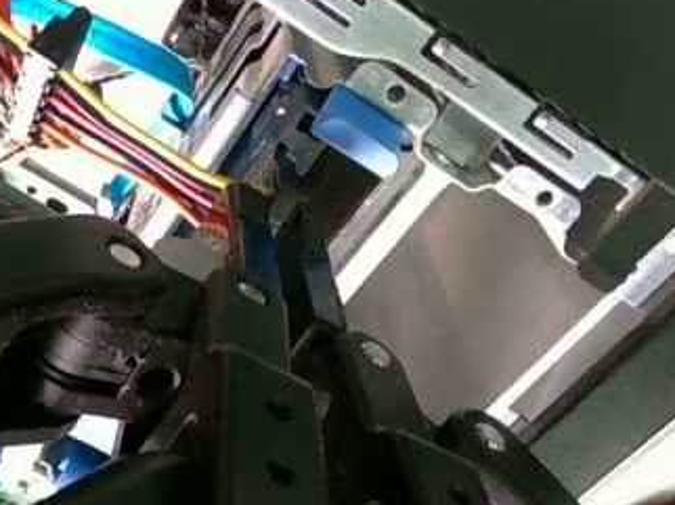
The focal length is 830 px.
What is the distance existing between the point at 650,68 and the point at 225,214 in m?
0.075

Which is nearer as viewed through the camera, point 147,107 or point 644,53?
point 644,53

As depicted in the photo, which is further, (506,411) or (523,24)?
(506,411)

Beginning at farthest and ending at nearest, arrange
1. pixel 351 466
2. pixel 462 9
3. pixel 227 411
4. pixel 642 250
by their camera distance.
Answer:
pixel 642 250
pixel 462 9
pixel 351 466
pixel 227 411

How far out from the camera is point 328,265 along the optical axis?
15.0 centimetres

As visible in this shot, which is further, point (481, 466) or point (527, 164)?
point (527, 164)

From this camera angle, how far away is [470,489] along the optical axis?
98mm

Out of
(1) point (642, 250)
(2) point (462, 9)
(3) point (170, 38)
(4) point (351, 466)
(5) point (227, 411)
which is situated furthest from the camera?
(3) point (170, 38)

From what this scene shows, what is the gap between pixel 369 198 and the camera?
0.563 feet

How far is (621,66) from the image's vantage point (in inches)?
5.62

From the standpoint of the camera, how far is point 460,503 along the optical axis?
0.316 feet

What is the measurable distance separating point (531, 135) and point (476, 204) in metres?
0.140

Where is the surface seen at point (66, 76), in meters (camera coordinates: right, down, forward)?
(-0.048, -0.031, 0.143)

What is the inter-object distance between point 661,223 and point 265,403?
0.098m

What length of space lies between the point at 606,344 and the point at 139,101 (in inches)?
7.61

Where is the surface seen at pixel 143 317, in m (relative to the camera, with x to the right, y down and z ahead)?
(-0.026, 0.009, 0.110)

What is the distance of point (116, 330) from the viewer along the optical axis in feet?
0.345

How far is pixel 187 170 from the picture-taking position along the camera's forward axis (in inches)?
6.20

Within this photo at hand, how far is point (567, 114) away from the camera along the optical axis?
0.478 feet

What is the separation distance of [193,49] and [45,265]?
19.6 centimetres

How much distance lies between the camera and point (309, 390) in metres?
0.101

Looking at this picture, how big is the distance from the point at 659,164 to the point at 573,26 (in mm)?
30

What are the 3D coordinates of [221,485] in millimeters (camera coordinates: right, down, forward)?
(-11, 22, 77)
